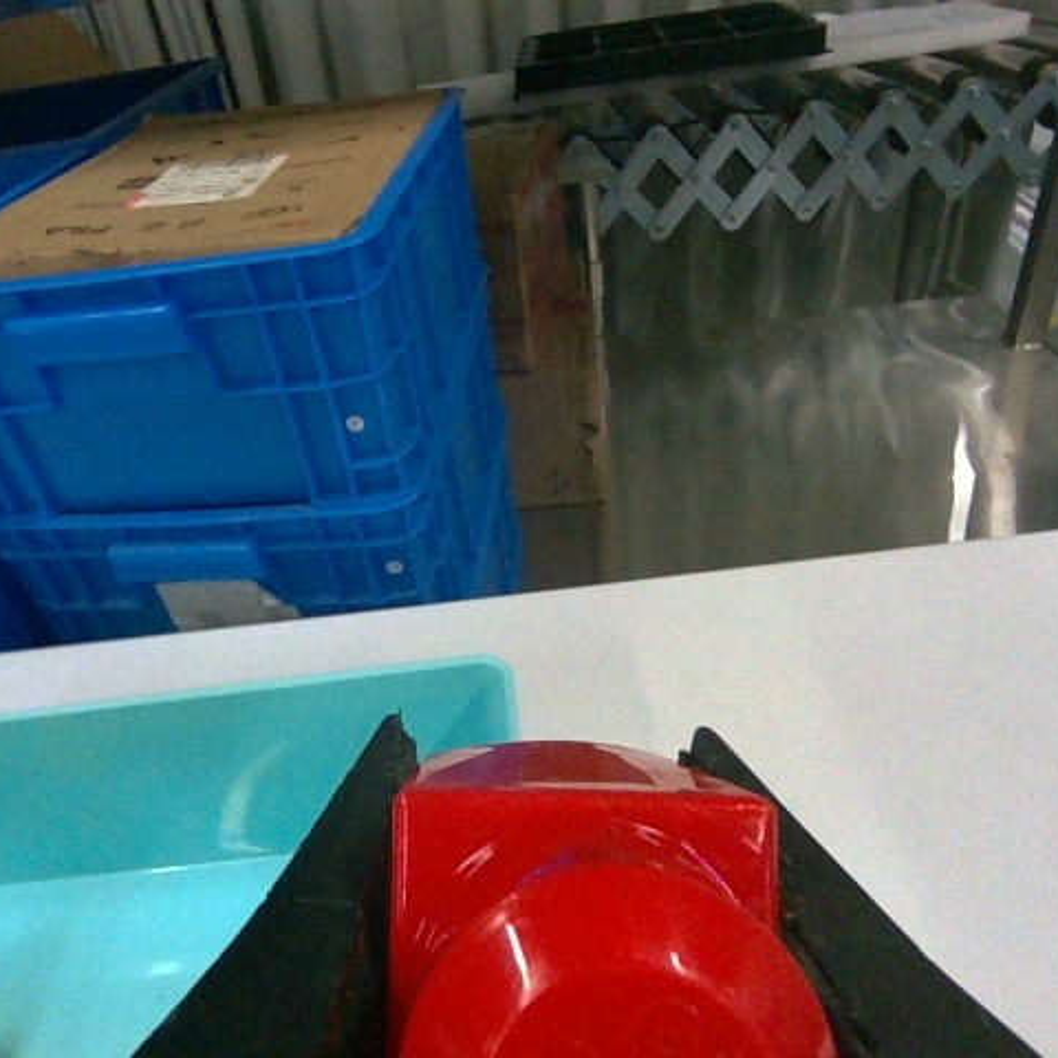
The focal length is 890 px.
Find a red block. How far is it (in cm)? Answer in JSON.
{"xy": [587, 891], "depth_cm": 6.2}
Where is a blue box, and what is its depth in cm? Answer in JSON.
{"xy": [42, 871], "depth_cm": 41.0}
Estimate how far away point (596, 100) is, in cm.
132.5
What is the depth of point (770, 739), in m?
0.429
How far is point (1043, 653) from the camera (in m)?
0.447
